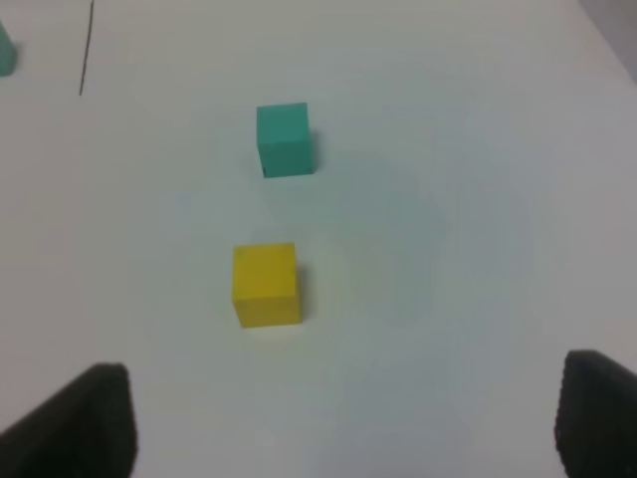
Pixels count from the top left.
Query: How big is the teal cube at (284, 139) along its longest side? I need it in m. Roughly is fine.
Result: 0.05
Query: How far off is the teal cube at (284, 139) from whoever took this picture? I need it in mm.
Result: 432
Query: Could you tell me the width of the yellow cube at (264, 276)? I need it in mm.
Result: 39
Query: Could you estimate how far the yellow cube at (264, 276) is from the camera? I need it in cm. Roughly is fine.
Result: 37
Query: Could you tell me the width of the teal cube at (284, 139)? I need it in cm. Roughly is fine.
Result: 4
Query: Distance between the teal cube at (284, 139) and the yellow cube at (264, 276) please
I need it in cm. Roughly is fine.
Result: 11
